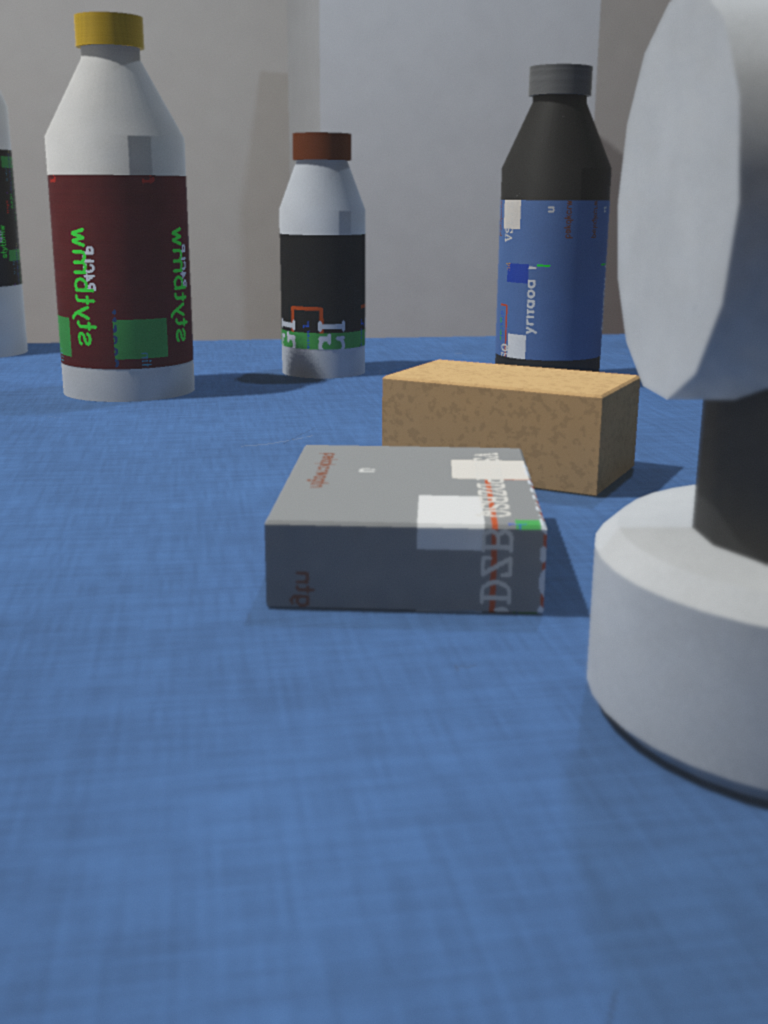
Q1. Find the distance between the spot at x=430, y=146 and the camera.
A1. 194.6cm

Q2. From the camera's point of view, which is nearer: the box at x=407, y=531 or the bottle at x=554, y=228?
A2. The box

Q3. At what distance from the camera does the spot at x=142, y=201 appear?
A3. 49.4cm

Q4. Depth check: which is nearer the camera, the spot at x=138, y=301 or the spot at x=310, y=366?
A4. The spot at x=138, y=301

Q5. What distance separates the spot at x=84, y=808 from the camera?
A5. 17.7cm

Q6. Estimate how far from the lens the spot at x=671, y=323 is.
A6. 18.4cm

